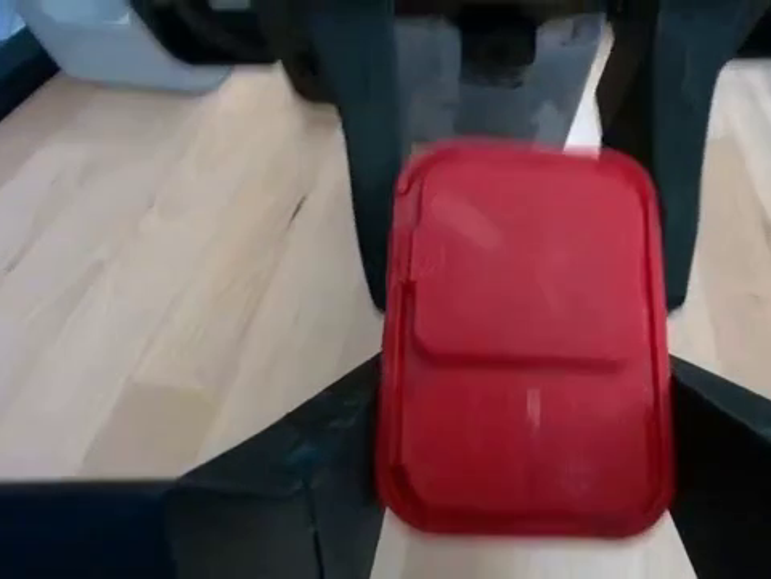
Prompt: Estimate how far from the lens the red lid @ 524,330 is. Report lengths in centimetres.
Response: Somewhere near 8.0 cm.

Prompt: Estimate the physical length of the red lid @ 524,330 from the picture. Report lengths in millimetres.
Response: Around 62 mm long.

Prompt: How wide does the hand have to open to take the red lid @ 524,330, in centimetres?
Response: That'd be about 4.4 cm.

